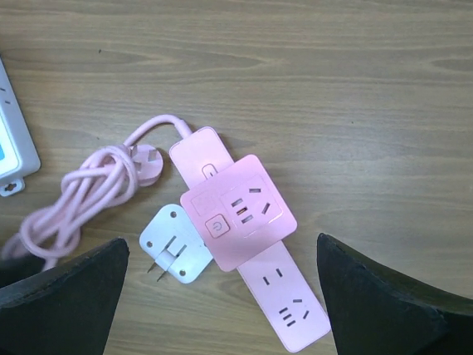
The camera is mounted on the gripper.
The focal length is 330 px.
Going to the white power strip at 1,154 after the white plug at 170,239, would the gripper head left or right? Left
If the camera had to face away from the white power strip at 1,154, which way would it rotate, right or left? Right
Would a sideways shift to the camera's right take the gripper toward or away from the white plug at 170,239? Away from
